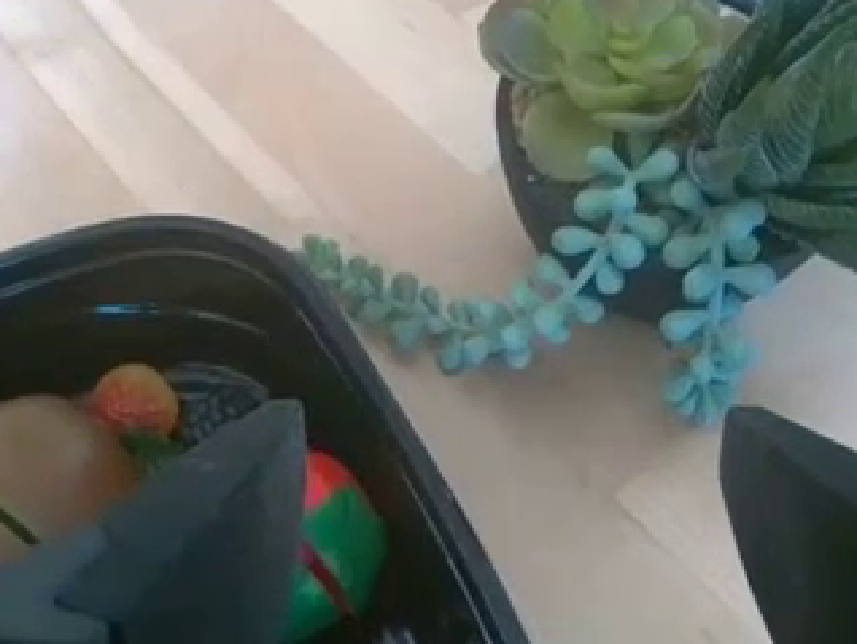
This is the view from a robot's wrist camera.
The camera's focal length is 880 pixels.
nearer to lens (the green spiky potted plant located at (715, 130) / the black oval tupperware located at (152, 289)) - The green spiky potted plant
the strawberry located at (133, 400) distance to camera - 227 millimetres
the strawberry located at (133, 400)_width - 22 millimetres
